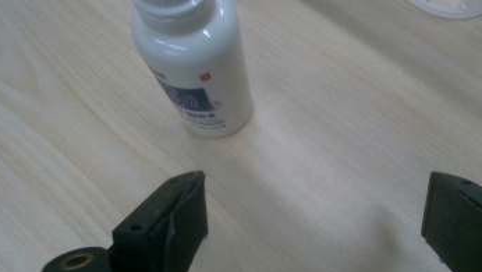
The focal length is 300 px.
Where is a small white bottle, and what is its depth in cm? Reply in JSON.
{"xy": [185, 31], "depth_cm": 7.8}
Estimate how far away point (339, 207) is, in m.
0.121
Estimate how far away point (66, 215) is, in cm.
11.9
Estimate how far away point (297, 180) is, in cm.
12.4
